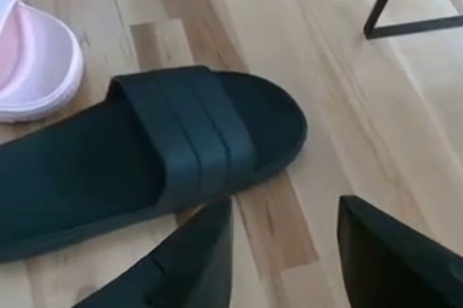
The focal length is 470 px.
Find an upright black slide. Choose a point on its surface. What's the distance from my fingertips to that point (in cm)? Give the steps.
Where the fingertips would meet: pixel (295, 216), depth ≈ 10.9 cm
Upright black slide: pixel (125, 156), depth ≈ 30.4 cm
Ahead = object depth - fingertip depth = 30.4 - 10.9 = 19.5 cm
Right of the fingertips ≈ -9.2 cm
Down from the fingertips ≈ -0.5 cm
Distance = sqrt(ahead^2 + right^2 + down^2) = sqrt(19.5^2 + (-9.2)^2 + (-0.5)^2) = 21.6 cm
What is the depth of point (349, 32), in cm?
42.7
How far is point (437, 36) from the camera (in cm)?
43.8
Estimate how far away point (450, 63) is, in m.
0.42
